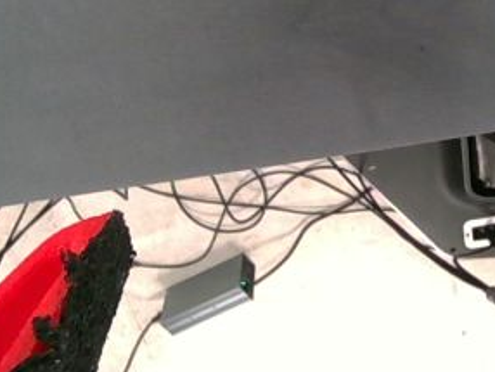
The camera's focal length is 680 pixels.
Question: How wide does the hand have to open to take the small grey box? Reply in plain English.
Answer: The real-world width of the small grey box is close to 0.10 m.

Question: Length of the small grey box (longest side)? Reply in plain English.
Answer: End to end, the small grey box spans about 0.23 m.

